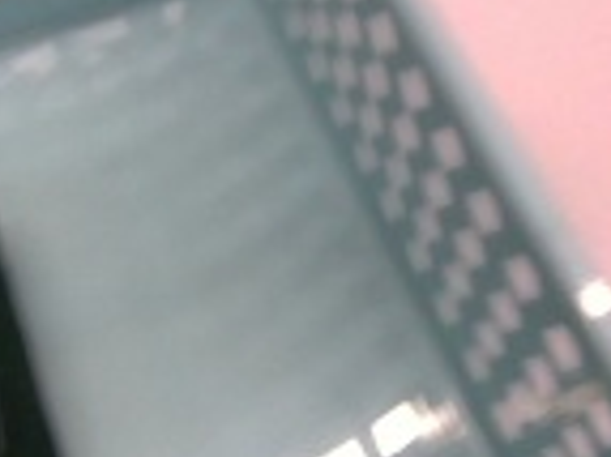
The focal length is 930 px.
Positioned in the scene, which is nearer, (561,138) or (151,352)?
(151,352)

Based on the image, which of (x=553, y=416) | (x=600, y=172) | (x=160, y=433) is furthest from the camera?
(x=600, y=172)

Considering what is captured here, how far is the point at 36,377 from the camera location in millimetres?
225

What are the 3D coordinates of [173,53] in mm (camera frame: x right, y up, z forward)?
(-37, 49, 272)

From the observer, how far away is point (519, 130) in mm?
261

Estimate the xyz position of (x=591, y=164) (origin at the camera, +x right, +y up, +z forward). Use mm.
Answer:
(81, 18, 256)

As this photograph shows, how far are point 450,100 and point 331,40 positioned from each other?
0.205ft

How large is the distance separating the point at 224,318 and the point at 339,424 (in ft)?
0.13

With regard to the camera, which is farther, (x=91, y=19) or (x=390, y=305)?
(x=91, y=19)

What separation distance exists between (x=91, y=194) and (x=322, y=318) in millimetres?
70

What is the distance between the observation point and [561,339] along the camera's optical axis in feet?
0.54

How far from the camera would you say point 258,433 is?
22.2 cm

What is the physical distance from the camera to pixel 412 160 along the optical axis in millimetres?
203

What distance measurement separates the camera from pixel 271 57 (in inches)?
10.70

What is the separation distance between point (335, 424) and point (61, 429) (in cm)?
6.5

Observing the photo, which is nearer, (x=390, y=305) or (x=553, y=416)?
(x=553, y=416)

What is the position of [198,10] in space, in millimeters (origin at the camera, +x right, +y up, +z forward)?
(-30, 63, 279)

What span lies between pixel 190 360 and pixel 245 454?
0.03m

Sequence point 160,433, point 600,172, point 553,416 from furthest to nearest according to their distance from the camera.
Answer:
point 600,172 > point 160,433 > point 553,416

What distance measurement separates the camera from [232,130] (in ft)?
0.86

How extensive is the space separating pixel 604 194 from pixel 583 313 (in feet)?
0.35

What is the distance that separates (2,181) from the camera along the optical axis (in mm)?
254

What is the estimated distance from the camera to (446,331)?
22.1 centimetres
